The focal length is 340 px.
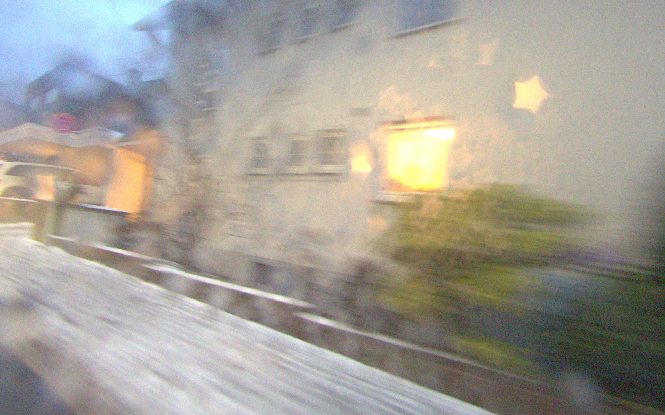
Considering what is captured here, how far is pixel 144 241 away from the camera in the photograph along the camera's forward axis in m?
6.46

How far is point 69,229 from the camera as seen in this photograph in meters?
7.74

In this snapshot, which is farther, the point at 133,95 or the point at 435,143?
the point at 133,95

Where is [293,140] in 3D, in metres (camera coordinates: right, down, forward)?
(-0.86, -1.54, 7.19)

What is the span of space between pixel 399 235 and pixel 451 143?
2487 mm

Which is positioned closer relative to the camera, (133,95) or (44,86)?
(133,95)

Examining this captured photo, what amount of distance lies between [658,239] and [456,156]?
275 cm

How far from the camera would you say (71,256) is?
6840 mm

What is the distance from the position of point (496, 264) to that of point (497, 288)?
0.65 m

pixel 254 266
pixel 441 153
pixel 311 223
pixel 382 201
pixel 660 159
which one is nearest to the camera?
pixel 660 159

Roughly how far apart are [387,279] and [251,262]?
3429 millimetres

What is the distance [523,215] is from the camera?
10.3 ft

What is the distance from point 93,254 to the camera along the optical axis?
6.46m

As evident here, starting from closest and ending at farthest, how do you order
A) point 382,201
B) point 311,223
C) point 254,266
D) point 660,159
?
point 660,159 → point 382,201 → point 311,223 → point 254,266

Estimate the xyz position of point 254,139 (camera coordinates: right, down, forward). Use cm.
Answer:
(-181, -169, 776)

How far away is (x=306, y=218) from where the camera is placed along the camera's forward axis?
6698 mm

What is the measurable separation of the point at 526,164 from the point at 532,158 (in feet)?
0.33

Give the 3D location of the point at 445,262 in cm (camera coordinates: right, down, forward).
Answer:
(121, 48, 371)

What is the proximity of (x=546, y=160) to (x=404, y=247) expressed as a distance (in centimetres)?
251

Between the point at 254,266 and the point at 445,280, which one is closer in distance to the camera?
the point at 445,280

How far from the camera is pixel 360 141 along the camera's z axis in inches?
239

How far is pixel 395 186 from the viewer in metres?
5.73

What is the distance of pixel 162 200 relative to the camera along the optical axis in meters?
10.0
